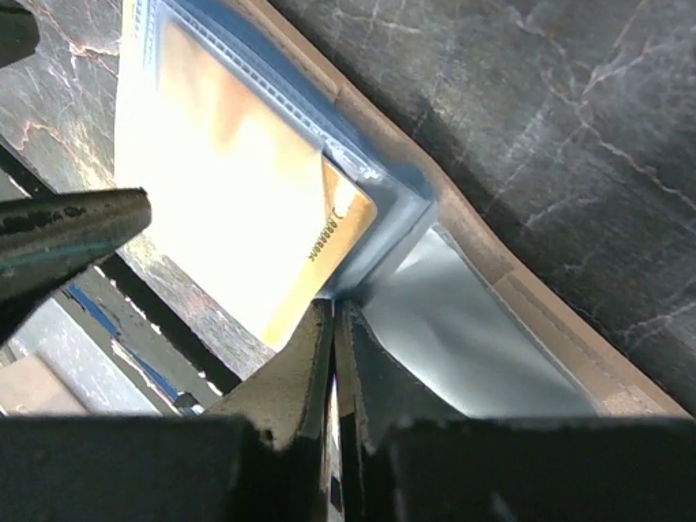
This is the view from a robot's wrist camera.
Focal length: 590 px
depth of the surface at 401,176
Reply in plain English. The depth of the surface at 401,176 is 4.1 inches.
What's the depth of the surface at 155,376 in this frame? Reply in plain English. From the lens, the surface at 155,376 is about 13.1 inches away.
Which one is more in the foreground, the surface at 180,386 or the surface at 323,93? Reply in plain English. Looking at the surface at 180,386 and the surface at 323,93, what sits nearer the lens is the surface at 323,93.
